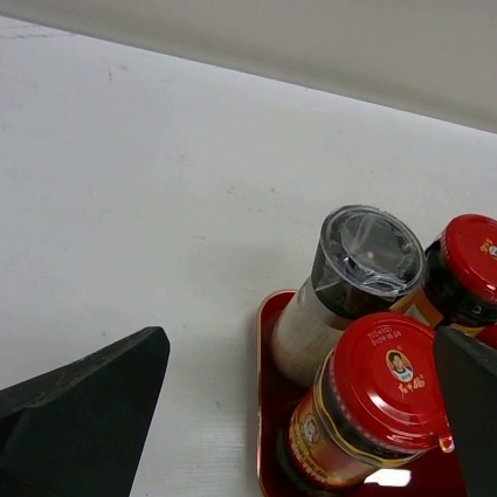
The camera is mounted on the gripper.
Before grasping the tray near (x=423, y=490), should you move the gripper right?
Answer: yes
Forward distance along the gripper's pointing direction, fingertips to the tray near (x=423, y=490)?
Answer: 1.0 centimeters
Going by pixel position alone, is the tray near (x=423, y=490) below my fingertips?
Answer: yes
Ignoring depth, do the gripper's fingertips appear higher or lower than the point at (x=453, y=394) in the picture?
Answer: higher
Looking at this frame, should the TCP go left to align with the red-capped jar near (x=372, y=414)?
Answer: no
